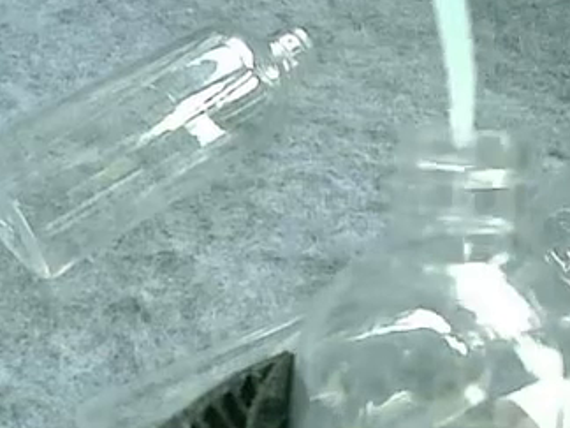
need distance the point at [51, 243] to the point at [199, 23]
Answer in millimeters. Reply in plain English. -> Approximately 111 mm.
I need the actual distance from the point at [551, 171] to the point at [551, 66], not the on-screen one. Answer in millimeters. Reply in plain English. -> It's about 56 mm.
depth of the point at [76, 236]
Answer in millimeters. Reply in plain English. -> It's roughly 242 mm from the lens.
